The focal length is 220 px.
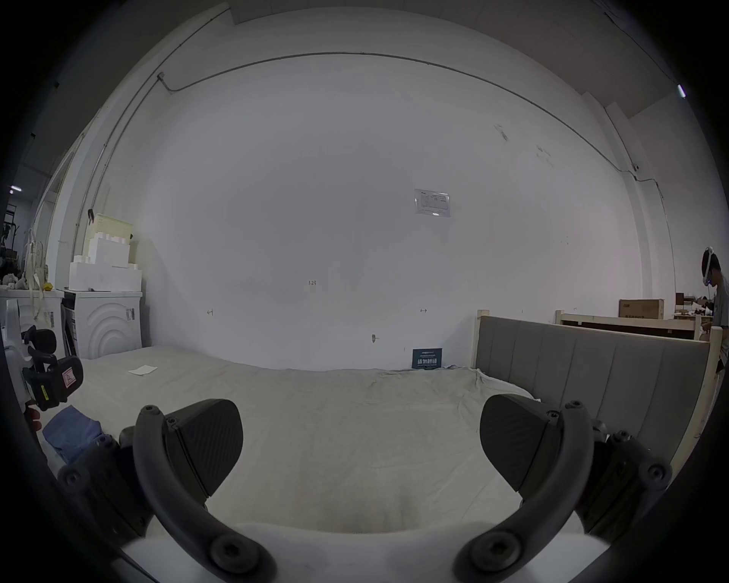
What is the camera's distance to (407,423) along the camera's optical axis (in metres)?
0.571

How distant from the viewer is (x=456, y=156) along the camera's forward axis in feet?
3.904

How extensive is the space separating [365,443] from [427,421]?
215 millimetres

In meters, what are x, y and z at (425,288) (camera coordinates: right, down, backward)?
(0.329, -0.019, -1.154)

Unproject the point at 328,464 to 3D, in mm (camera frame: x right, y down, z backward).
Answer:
(-83, 393, -387)

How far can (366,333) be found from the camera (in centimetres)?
112.7

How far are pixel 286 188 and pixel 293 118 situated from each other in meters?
0.597

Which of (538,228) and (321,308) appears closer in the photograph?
(321,308)

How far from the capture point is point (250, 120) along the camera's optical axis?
1.110 meters

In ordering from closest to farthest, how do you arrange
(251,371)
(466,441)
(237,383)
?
(466,441), (237,383), (251,371)

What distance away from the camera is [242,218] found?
1.098 metres

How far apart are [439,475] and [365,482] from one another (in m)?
0.161

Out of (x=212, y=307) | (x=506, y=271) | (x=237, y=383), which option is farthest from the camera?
(x=506, y=271)

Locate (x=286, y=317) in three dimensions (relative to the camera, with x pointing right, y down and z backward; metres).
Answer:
(-0.419, 0.133, -1.100)

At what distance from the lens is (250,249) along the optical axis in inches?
43.23

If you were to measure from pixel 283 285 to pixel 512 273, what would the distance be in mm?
1397

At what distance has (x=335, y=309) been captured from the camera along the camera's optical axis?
112.0 cm

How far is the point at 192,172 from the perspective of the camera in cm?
107.8

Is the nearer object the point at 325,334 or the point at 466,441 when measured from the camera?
the point at 466,441

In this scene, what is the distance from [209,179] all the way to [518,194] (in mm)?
2178

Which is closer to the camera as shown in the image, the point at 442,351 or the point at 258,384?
the point at 258,384

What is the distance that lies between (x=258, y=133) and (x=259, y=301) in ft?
3.801

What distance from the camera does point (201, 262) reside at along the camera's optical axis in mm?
1076
